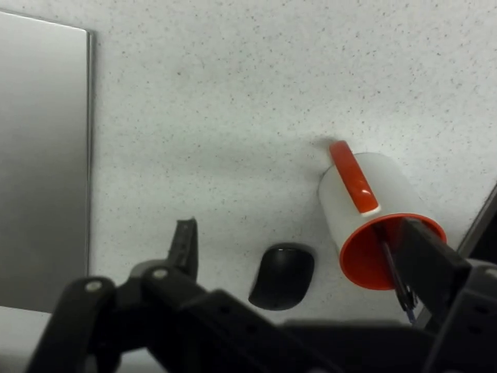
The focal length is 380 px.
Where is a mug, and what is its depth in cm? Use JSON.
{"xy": [367, 195], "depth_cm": 29.4}
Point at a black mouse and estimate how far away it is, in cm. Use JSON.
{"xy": [286, 263], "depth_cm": 42.6}
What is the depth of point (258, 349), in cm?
7.8
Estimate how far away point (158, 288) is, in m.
0.109
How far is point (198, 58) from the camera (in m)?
0.321
